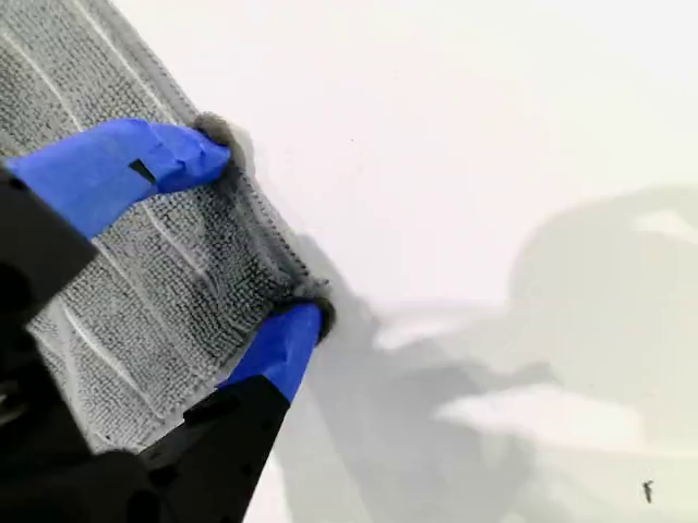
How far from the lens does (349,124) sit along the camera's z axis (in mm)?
127

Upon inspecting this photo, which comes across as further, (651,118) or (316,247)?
(316,247)

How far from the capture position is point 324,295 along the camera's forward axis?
0.145 meters

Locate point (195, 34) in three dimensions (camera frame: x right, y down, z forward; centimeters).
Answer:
(-4.3, -6.2, 13.5)

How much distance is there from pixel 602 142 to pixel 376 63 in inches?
2.15

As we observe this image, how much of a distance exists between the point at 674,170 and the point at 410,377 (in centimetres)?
8.3

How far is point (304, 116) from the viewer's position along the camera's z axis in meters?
0.131

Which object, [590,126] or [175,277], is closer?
[590,126]

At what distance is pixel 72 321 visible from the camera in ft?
0.573

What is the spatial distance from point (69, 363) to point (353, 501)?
0.367 ft

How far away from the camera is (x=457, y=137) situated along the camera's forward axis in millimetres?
118

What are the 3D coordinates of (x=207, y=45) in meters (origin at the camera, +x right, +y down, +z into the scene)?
(-0.040, -0.059, 0.135)

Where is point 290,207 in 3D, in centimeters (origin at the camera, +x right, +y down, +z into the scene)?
(-1.8, -1.5, 14.0)

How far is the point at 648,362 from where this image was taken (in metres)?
0.119

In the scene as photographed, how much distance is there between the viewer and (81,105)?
0.508 feet

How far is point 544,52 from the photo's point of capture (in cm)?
10.6

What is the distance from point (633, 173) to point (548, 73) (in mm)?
29

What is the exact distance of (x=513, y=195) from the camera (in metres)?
0.119
